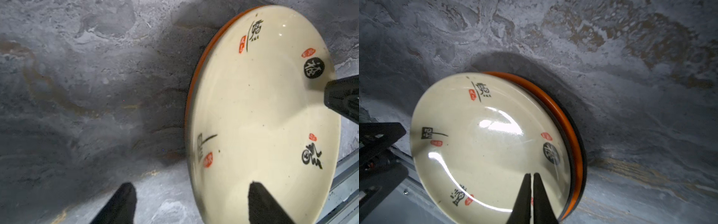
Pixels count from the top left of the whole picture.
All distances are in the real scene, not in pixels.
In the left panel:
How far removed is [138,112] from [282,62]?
0.110 m

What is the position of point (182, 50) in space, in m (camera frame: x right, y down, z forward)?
(0.002, -0.041, 0.144)

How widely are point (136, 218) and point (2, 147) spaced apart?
0.284 ft

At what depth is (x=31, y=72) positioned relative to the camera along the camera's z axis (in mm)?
118

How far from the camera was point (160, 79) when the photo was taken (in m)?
0.143

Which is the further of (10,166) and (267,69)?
(267,69)

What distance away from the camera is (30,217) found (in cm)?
13.1

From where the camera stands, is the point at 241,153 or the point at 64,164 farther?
the point at 241,153

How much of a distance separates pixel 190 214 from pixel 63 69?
126 mm

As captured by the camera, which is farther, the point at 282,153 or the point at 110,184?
the point at 282,153

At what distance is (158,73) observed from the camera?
0.142m

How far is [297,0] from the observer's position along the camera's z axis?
0.572 feet

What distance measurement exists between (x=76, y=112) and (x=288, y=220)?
0.382ft

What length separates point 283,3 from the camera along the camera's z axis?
6.67 inches

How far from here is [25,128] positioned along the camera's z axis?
12.2 cm

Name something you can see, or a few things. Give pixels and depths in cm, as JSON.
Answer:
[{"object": "cream plate", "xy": [255, 110], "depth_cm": 15.5}]

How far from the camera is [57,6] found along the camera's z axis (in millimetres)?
116

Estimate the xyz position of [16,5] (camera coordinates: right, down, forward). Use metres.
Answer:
(-0.085, -0.053, 0.110)
